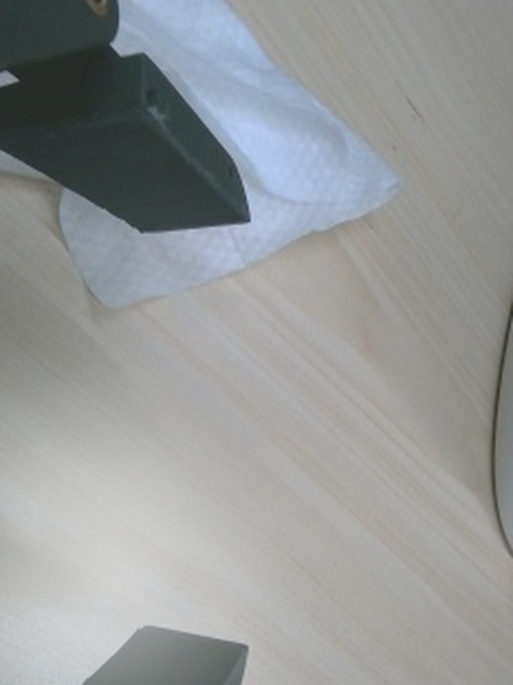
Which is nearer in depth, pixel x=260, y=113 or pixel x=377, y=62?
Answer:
pixel x=260, y=113
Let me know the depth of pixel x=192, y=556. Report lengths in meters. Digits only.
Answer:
0.127
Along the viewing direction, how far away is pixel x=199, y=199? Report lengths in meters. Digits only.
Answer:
0.086
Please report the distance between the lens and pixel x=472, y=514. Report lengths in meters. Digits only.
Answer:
0.190
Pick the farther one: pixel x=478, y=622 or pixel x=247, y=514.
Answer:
pixel x=478, y=622
